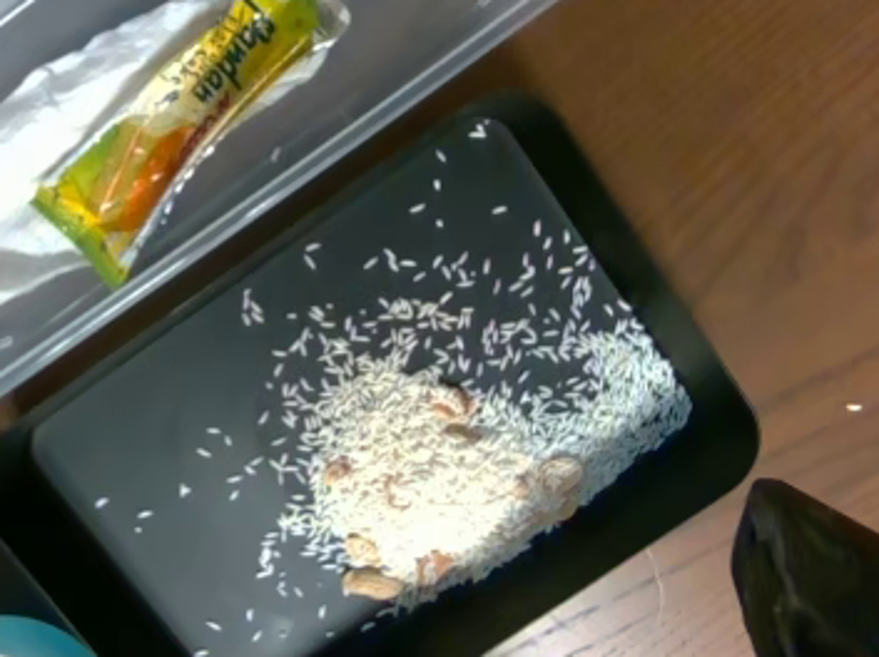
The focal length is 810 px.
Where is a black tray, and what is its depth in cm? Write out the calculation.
Position in the image: (143, 583)
Edge pixels: (237, 267), (492, 644)
Apparent size = sqrt((492 - 237)^2 + (644 - 267)^2) = 455 px
Real size: about 20.1 cm
Distance from the camera = focal length * real size / apparent size = 810 * 20.1 / 455 = 35.8 cm
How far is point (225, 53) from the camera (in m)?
0.297
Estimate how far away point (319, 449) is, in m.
0.352
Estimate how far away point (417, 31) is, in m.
0.331
